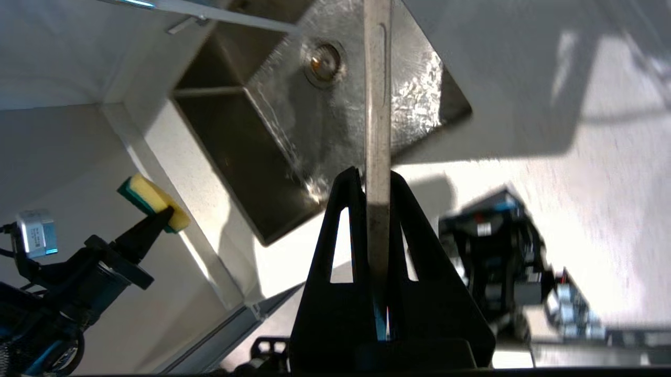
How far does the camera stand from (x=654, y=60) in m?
0.346

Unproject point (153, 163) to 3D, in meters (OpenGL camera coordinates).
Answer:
(-0.465, 0.063, -0.837)

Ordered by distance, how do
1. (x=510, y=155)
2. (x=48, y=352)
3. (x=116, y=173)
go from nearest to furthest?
(x=48, y=352)
(x=510, y=155)
(x=116, y=173)

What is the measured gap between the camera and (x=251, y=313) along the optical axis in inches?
34.66

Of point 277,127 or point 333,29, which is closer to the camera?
point 333,29

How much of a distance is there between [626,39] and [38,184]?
100.9 cm

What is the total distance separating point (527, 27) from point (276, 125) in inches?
23.63

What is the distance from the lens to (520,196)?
0.452m

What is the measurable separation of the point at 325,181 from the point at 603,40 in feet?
1.871

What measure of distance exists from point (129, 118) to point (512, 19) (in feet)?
2.939

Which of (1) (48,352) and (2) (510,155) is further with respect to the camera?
(2) (510,155)

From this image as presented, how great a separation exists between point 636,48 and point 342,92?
49.1 cm

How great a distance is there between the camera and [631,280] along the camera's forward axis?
1.362ft

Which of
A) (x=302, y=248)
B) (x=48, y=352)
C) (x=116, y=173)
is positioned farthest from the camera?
(x=116, y=173)

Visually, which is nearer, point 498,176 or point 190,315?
point 498,176

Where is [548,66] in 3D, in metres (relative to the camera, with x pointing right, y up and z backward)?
(0.252, 0.147, -0.399)

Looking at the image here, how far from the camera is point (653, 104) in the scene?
360mm

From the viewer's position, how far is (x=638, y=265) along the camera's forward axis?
407 millimetres

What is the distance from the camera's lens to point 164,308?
715 mm

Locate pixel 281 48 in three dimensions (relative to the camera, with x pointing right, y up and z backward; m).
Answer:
(-0.137, 0.336, -0.799)

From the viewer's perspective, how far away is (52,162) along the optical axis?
0.728 metres

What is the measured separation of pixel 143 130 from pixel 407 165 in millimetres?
693

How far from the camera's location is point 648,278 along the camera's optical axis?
1.331ft
